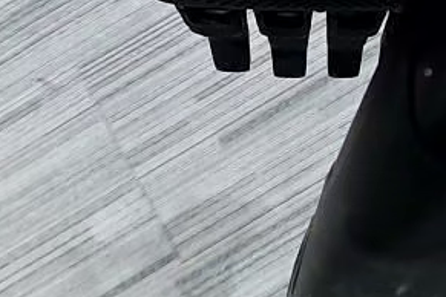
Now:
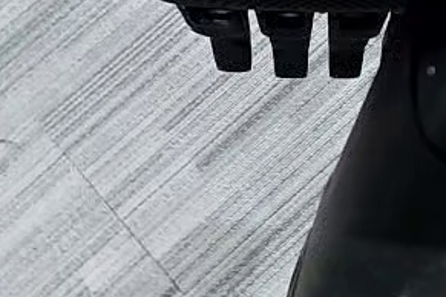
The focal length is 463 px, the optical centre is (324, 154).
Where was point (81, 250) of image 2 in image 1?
[94, 200]
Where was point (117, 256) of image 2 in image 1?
[127, 212]
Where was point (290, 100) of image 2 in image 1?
[322, 93]
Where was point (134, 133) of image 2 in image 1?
[165, 97]
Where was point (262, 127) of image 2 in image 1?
[290, 115]
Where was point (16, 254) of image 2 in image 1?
[31, 191]
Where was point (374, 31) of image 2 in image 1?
on the gripper
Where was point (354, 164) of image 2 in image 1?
on the gripper
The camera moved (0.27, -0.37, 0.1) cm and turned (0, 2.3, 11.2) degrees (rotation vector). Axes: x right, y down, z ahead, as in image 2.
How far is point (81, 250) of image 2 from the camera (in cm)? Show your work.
Match in image 1: (94, 200)
Lens distortion: small
Corrected for the turn = (94, 200) rotated by (0, -2.3, -11.2) degrees = (84, 247)
Disparity in x = 84 - 81 = 3 px, too small to triangulate
Depth ≈ 62.4 cm
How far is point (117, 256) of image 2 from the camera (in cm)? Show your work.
Match in image 1: (127, 212)
Lens distortion: small
Corrected for the turn = (127, 212) rotated by (0, -2.3, -11.2) degrees = (120, 253)
Disparity in x = 120 - 117 = 3 px, too small to triangulate
Depth ≈ 62.2 cm
